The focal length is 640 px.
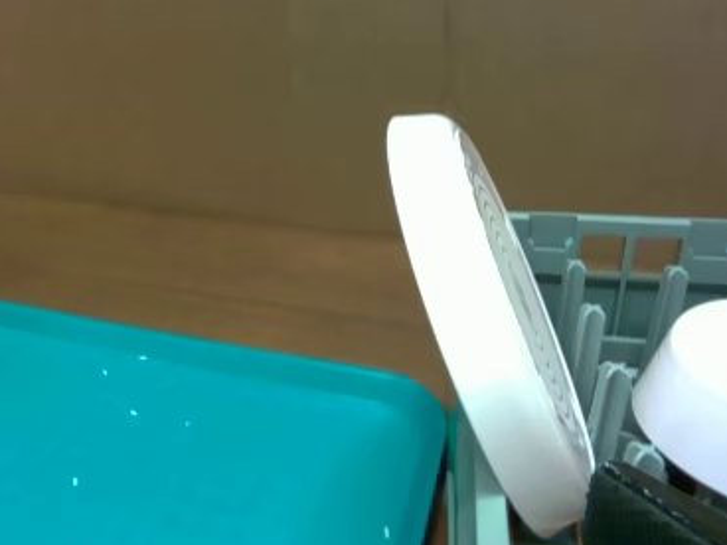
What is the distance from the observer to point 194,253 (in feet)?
2.037

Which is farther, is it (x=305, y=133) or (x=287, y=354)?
(x=305, y=133)

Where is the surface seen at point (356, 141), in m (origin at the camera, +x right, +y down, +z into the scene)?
(-0.008, -0.128, 0.628)

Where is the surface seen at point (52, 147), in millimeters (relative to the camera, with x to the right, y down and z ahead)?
(-388, -157, 752)

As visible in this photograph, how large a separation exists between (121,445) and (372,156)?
37.2 cm

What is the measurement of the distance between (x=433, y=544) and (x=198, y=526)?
0.381ft

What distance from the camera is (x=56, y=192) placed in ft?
2.569

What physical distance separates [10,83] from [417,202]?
733 mm

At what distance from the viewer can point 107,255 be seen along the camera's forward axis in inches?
24.42

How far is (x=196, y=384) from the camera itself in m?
0.425

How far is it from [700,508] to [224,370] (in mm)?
383

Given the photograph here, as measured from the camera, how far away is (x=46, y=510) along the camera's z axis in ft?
1.049

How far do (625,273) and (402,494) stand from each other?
20.7 cm

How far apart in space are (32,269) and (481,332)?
21.20 inches

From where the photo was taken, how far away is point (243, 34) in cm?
61.2

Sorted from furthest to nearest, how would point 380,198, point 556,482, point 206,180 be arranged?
point 206,180
point 380,198
point 556,482

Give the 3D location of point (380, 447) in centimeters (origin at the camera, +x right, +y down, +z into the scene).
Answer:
(0.8, 10.1, 37.7)

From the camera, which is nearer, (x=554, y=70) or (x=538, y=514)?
(x=538, y=514)

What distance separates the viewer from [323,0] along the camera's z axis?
0.576m

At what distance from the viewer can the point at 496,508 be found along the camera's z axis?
0.660 ft

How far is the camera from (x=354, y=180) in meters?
0.647

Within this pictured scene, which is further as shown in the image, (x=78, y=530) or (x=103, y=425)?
(x=103, y=425)

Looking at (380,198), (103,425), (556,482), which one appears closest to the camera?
(556,482)
